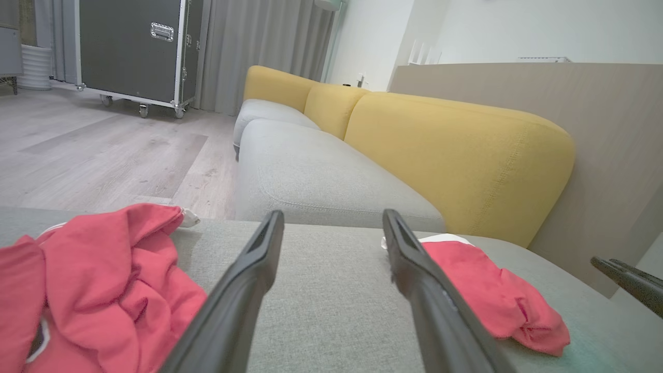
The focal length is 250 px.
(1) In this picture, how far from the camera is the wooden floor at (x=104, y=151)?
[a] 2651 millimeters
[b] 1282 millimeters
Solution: [b]
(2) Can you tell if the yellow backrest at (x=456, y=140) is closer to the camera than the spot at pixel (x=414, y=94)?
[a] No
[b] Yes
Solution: [b]
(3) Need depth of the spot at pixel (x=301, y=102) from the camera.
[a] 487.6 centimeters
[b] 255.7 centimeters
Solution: [b]
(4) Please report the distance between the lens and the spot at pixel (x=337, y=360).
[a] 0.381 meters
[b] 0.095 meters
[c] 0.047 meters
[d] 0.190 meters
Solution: [d]
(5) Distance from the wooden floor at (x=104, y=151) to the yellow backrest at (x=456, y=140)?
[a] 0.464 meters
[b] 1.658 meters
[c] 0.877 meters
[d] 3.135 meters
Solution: [b]
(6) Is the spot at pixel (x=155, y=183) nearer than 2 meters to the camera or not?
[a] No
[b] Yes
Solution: [b]
